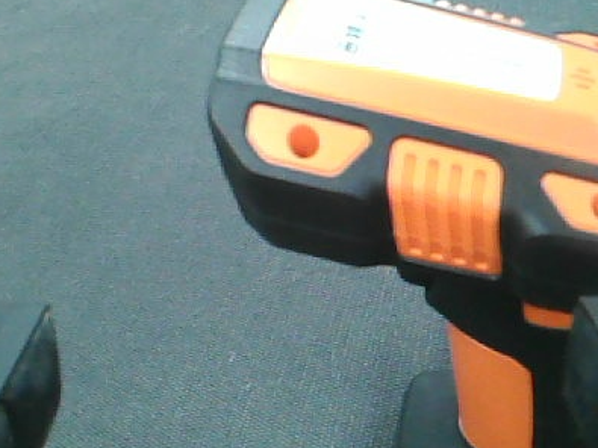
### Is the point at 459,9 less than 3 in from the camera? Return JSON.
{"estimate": false}

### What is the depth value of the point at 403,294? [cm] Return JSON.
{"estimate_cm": 33.2}

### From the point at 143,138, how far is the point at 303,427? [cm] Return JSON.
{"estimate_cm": 22.1}

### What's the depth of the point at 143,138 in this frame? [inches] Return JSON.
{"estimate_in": 17.8}

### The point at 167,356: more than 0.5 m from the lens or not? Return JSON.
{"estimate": false}

